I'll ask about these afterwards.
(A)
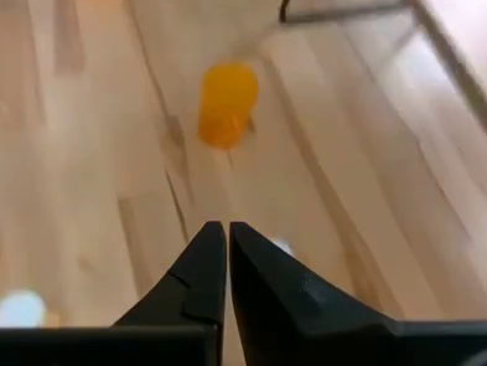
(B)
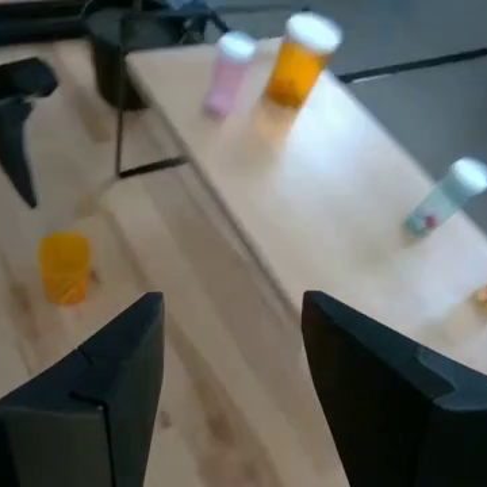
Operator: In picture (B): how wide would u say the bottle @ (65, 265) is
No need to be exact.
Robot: It's about 41 mm across.
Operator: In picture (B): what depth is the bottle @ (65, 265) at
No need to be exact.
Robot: Maybe 362 mm.
